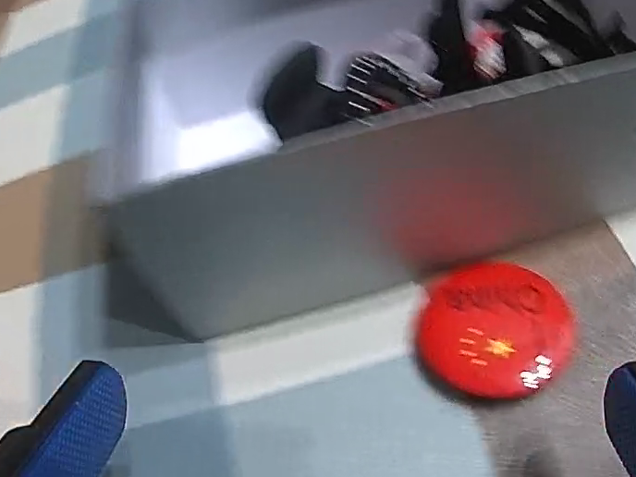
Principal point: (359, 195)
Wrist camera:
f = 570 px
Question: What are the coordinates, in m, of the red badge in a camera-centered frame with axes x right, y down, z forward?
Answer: (0.033, 0.034, 0.141)

